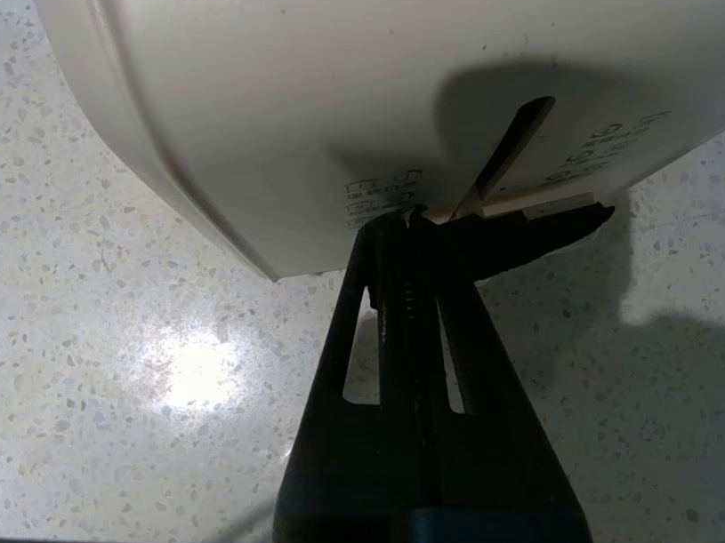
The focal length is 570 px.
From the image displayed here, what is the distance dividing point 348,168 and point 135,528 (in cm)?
19.3

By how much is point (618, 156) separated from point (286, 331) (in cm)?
14.5

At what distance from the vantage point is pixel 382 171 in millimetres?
94

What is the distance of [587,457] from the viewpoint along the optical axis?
8.97 inches

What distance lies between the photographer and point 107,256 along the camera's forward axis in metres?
0.22

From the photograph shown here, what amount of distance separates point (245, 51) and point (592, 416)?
210 millimetres

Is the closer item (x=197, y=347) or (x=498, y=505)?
(x=498, y=505)

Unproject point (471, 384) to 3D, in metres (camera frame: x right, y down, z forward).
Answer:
(0.016, 0.017, 0.086)

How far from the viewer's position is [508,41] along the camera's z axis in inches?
2.72

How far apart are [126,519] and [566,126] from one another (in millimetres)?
214

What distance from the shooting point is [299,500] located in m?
0.07

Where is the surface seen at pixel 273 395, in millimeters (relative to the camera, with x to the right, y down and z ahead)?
(-35, 48, 224)

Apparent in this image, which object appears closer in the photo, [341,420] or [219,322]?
[341,420]

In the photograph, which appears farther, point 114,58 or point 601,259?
point 601,259

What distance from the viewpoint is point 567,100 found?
0.08 meters

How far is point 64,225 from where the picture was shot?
8.80 inches

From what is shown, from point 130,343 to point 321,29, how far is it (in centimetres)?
18.7

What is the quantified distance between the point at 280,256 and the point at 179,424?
10.9 centimetres

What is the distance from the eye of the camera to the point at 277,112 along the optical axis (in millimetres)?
75

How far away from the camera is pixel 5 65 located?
0.23m

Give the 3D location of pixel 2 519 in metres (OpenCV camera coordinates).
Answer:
(-0.140, 0.096, 0.217)
